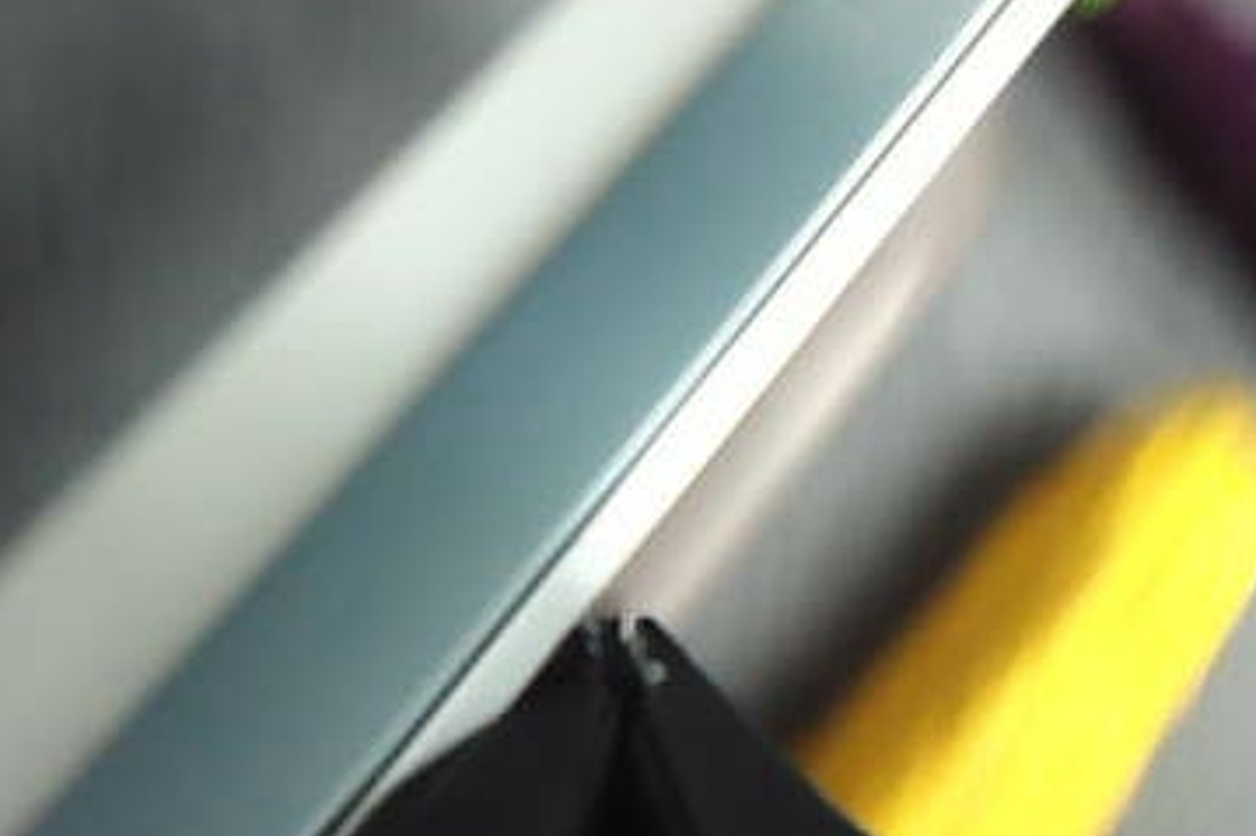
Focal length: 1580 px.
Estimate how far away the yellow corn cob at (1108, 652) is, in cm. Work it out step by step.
Real size: about 4.0 cm
Endpoints: (983, 543), (1178, 713)
Size in pixels = sqrt((1178 - 983)^2 + (713 - 543)^2) = 259 px
Depth = focal length * real size / size in pixels = 1580 * 4.0 / 259 = 24.4 cm
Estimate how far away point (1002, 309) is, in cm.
29.8
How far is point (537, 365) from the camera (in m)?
0.14
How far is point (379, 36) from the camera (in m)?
0.28
